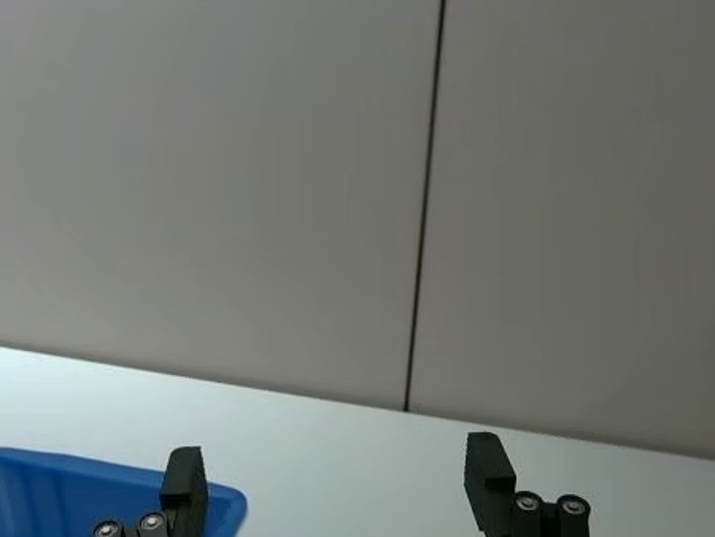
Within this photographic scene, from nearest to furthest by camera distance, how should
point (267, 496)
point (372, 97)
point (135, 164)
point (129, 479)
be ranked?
point (129, 479) → point (267, 496) → point (372, 97) → point (135, 164)

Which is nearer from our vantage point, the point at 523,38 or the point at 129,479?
the point at 129,479

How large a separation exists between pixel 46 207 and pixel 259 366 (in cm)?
25.7

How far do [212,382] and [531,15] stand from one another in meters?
0.430

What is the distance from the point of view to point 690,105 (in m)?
0.456

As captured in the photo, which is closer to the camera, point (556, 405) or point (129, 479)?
point (129, 479)

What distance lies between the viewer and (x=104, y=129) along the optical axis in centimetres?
55.0

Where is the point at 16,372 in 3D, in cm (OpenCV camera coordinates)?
(-33.4, 10.2, 58.7)

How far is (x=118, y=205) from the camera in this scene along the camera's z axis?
1.884 ft

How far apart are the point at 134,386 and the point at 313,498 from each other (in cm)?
22.6

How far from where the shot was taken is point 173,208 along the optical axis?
56.4 centimetres

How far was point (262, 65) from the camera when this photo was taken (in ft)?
1.656

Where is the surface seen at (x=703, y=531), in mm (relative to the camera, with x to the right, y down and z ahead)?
(251, 192, 460)

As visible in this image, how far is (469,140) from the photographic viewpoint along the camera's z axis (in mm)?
494

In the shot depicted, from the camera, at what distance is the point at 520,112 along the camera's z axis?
0.480m

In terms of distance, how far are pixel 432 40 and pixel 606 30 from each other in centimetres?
11.9

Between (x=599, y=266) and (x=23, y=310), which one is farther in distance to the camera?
(x=23, y=310)

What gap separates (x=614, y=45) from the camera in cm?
45.3

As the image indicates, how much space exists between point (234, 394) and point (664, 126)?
419 mm

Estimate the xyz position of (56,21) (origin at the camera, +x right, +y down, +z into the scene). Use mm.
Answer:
(-256, -210, 524)

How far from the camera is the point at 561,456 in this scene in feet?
1.740

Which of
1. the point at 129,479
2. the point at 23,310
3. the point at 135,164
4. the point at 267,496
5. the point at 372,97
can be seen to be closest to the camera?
the point at 129,479

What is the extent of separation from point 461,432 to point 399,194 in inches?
8.48
